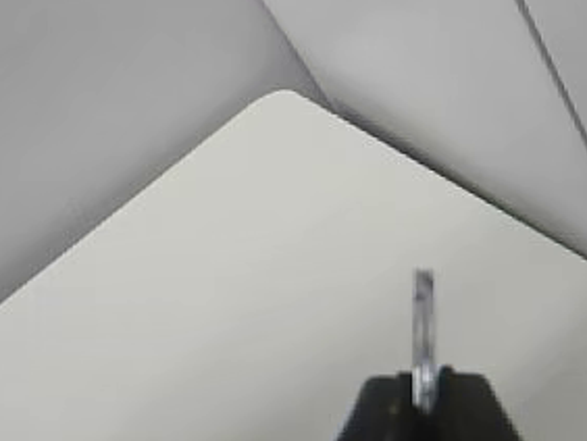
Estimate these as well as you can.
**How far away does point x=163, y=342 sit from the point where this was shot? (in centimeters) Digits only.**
60.7

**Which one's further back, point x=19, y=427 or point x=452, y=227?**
point x=19, y=427

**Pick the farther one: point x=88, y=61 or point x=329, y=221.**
point x=88, y=61

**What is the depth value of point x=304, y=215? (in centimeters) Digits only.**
61.5

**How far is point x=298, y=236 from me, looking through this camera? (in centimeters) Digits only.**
60.2

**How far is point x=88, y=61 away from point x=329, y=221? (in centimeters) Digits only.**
23.9

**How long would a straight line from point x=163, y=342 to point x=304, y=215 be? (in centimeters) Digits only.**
11.0

